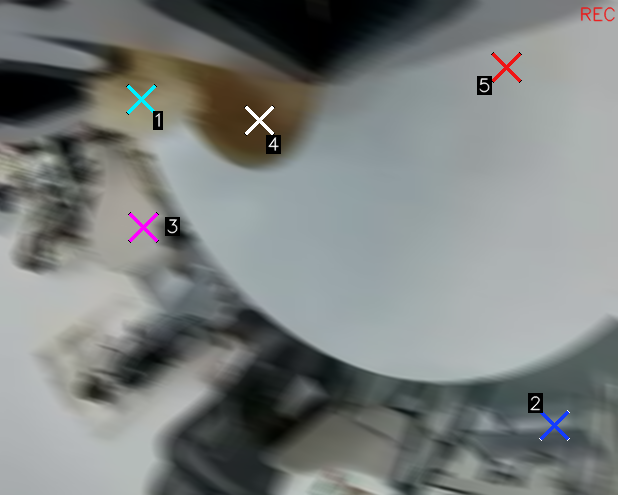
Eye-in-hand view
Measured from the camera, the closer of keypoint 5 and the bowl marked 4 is keypoint 5.
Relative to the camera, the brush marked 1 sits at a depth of 0.11 m.
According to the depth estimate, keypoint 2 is 1.06 m from the camera.
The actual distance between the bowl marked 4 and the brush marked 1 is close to 0.07 m.
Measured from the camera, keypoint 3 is 0.84 m away.
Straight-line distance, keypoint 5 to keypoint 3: 0.96 m.
